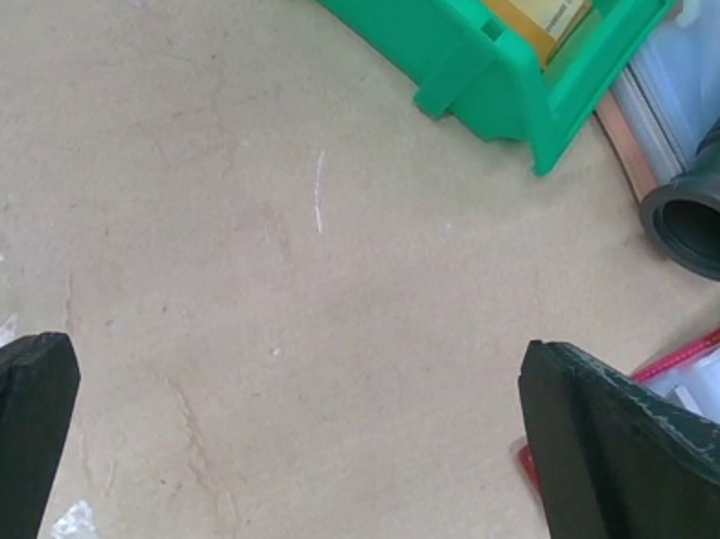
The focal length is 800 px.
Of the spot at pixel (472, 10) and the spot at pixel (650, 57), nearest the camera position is the spot at pixel (472, 10).
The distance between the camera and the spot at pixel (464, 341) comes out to 34 cm.
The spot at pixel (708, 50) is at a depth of 36 cm.
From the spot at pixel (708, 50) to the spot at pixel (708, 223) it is 8 cm.
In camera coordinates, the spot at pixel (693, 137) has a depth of 36 cm.
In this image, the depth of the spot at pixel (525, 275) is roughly 35 cm.
